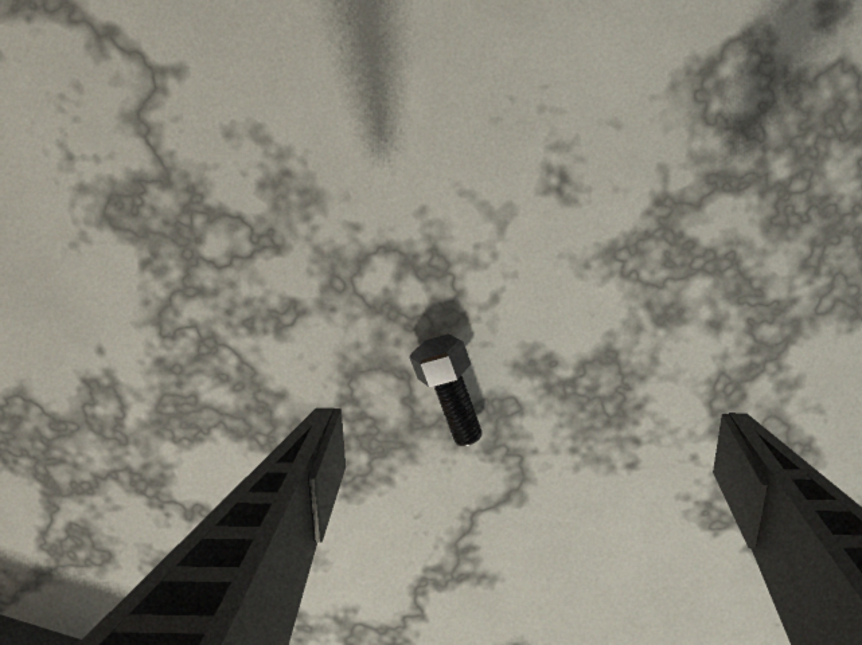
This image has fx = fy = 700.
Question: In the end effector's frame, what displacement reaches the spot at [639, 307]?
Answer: right: 0.038 meters, up: 0.003 meters and forward: 0.069 meters

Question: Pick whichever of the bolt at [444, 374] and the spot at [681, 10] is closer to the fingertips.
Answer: the bolt at [444, 374]

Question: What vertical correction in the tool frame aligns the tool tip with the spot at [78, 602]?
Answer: down: 0.117 meters

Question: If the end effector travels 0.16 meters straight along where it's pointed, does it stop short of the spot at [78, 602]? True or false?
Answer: false

